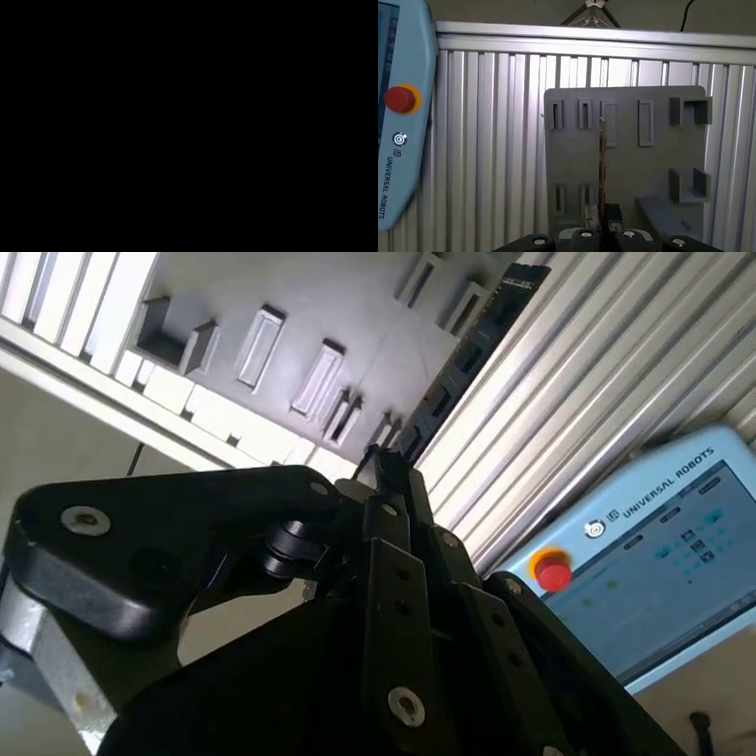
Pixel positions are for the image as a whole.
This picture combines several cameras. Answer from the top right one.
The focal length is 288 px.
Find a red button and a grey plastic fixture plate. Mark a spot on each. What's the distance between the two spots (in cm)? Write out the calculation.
Red button: pixel (399, 99), depth ≈ 32.0 cm
Grey plastic fixture plate: pixel (635, 173), depth ≈ 37.4 cm
Offset across the image ≈ 29.0 cm
Depth offset = 37.4 - 32.0 = 5.4 cm
Distance = sqrt(offset across the image^2 + depth offset^2) = sqrt(29.0^2 + 5.4^2) = 29.5 cm
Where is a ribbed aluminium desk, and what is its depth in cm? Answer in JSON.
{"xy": [489, 165], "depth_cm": 37.9}
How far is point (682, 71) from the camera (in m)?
0.370
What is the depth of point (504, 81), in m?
0.371
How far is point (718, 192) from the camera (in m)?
0.384
